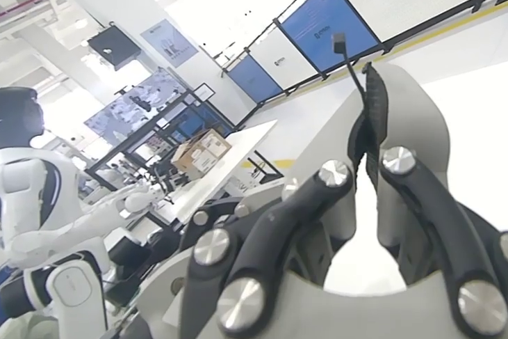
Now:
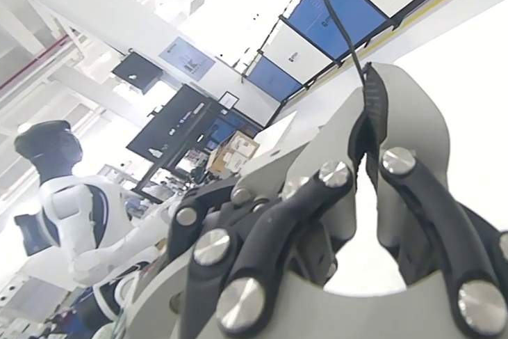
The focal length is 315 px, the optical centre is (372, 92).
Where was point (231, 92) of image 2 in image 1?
[208, 85]
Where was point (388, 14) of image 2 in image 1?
[381, 39]
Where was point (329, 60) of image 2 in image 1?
[314, 71]
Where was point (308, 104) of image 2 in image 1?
[288, 111]
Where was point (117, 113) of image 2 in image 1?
[81, 84]
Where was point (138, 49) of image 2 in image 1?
[120, 23]
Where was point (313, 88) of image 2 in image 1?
[294, 96]
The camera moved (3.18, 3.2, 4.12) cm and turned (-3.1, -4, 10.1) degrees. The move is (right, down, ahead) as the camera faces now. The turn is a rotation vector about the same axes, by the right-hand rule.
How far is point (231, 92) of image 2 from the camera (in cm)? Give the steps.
In image 1: (208, 85)
Lens distortion: small
With the camera's turn undone = (208, 85) rotated by (3.1, 4, -10.1) degrees = (235, 95)
Shift in x = 235 - 231 = 4 px, too small to triangulate
Depth ~ 476.4 cm
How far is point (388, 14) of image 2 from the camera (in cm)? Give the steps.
In image 1: (381, 39)
Lens distortion: small
With the camera's turn undone = (381, 39) rotated by (3.1, 4, -10.1) degrees = (392, 18)
Shift in x = 392 - 388 = 4 px, too small to triangulate
Depth ~ 312.7 cm
